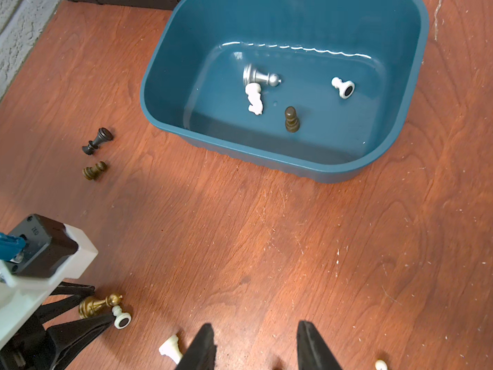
Tell me the distance between the camera and the silver pawn located at x=253, y=75. In mm, please. Just the number.
=> 264
To aim straight at the white pawn located at x=169, y=349, how far up or down in the end effector's frame should the gripper travel in mm? Just the number. Use signs: + is down.
=> 129
How much does the wrist need to advance for the fingertips to be even with the white pawn located at x=169, y=349 in mm? Just the number.
=> 81
You're looking through the wrist camera. How would you move to aim straight at the silver pawn located at x=253, y=75 in mm? Just the number. Count left and down as positive.
=> (10, -92)
What lateral offset do the fingertips have to make up to be aligned with the white pawn located at x=169, y=349 in mm? Just the number. Positive means left.
=> 89
